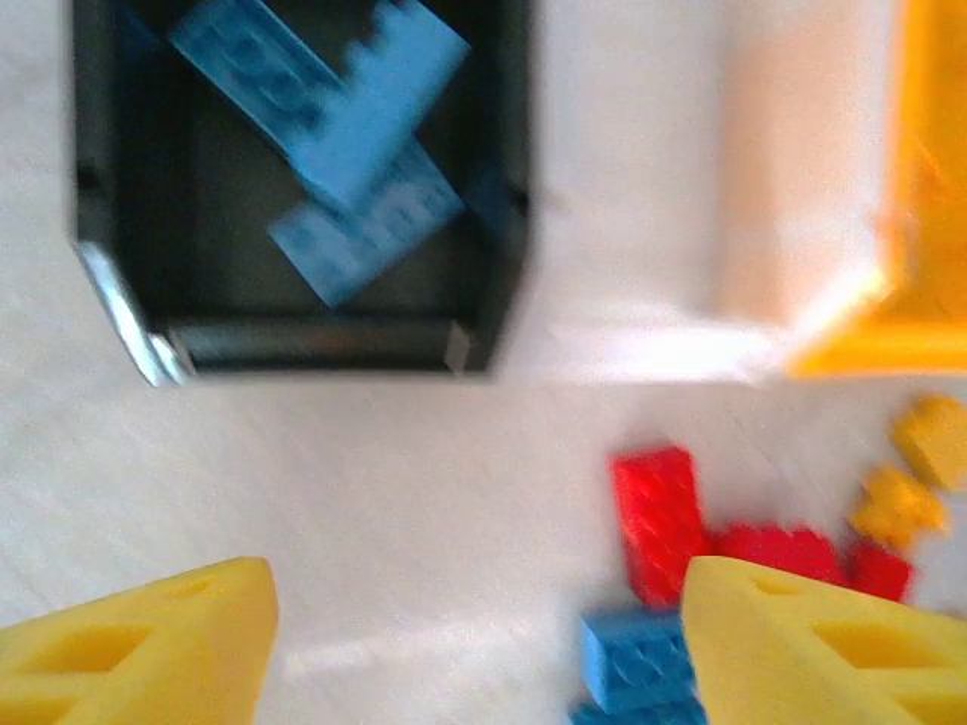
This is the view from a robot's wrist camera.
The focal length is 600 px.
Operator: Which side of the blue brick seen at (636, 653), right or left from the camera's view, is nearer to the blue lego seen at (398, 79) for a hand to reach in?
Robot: left
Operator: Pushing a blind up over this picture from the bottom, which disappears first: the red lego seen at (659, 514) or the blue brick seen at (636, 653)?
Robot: the blue brick
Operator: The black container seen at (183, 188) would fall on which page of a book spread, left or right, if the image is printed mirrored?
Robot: right
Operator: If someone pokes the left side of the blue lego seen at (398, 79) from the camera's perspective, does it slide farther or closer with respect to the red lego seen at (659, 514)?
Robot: closer
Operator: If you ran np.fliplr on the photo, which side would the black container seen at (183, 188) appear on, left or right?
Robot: right
